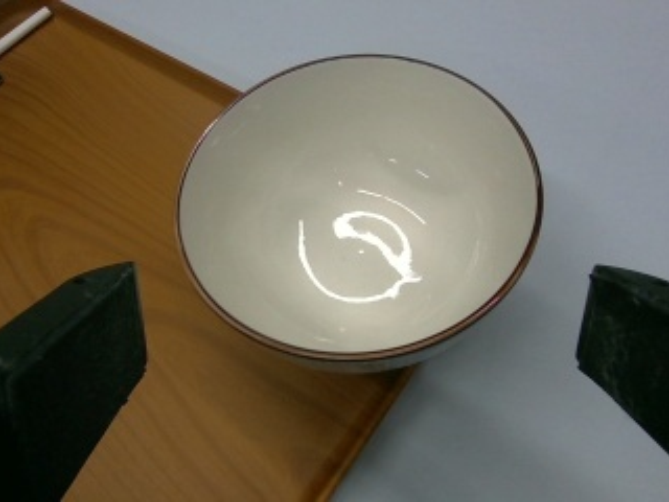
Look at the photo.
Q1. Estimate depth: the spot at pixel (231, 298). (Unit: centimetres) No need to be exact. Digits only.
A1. 15

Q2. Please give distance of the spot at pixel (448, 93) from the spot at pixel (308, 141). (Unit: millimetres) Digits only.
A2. 58

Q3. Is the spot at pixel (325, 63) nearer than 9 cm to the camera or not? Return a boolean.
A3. false

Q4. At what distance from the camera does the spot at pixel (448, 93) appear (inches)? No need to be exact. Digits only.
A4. 6

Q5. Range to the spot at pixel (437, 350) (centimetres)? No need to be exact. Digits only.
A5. 12

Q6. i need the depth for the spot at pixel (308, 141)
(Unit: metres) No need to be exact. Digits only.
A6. 0.19

